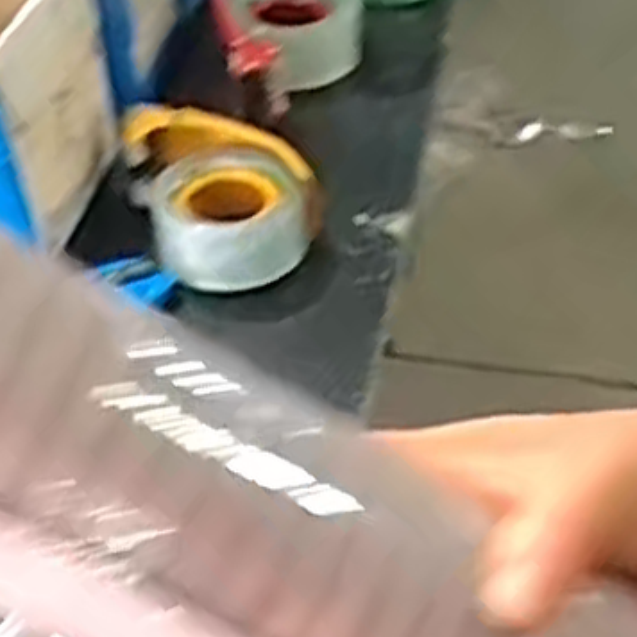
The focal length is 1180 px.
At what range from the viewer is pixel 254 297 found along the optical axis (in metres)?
0.84

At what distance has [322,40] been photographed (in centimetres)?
100.5

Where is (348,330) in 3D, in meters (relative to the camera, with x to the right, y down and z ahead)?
(0.020, 0.009, 0.818)

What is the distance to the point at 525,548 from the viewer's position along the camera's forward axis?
0.31m

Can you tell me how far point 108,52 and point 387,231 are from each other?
9.87 inches

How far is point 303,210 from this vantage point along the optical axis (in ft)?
2.73

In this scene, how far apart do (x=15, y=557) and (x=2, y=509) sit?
0.58 inches

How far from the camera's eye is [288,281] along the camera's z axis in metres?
0.85

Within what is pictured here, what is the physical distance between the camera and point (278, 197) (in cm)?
81.6

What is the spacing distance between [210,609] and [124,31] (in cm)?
72.4

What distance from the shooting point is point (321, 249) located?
84.1 centimetres

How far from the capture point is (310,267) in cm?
84.6

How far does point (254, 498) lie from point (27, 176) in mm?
526

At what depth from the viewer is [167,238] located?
799 millimetres

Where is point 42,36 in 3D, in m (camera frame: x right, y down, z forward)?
(-0.178, -0.180, 0.769)

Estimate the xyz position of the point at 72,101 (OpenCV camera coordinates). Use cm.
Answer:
(-17.2, -15.1, 83.2)

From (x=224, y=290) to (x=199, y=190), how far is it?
0.298ft
